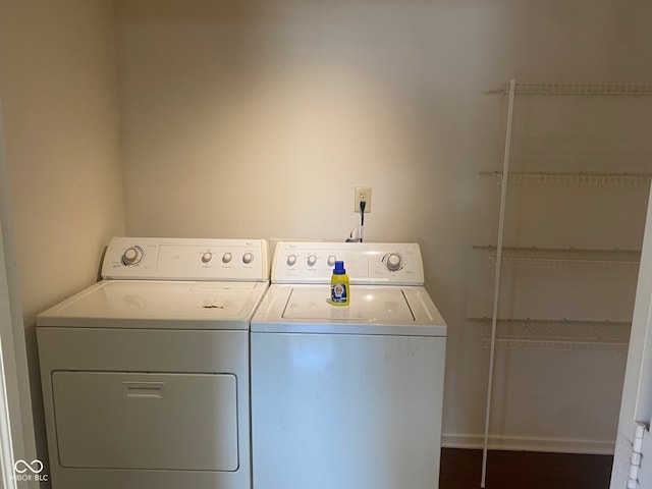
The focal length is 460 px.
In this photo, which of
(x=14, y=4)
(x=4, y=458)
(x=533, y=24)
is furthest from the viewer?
(x=533, y=24)

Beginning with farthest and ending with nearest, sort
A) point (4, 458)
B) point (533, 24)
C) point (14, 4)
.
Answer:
1. point (533, 24)
2. point (14, 4)
3. point (4, 458)

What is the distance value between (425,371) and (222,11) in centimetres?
169

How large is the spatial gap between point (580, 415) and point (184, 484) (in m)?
1.85

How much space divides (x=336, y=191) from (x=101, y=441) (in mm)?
1332

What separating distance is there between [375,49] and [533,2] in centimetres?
68

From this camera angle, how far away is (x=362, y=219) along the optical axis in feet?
6.89

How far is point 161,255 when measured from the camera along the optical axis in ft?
6.37

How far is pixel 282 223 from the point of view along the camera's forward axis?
2.15 metres

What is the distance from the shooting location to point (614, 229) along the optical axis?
6.79 feet

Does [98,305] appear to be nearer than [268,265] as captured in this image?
Yes

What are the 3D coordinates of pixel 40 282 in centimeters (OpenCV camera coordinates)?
(-96, 13, 154)

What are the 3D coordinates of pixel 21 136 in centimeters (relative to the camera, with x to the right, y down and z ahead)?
(-95, -34, 144)

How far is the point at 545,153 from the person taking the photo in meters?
2.04

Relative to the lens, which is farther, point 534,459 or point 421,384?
point 534,459

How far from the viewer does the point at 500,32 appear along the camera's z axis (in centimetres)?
197

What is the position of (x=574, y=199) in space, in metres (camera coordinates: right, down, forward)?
(1.11, -0.20, 2.06)

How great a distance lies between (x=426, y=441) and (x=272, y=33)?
1735mm

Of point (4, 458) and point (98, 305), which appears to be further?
point (98, 305)

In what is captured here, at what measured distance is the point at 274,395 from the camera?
146 cm

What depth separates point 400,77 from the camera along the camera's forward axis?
6.63 feet

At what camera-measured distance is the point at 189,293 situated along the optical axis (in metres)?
1.74

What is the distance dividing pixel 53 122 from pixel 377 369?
1.39m
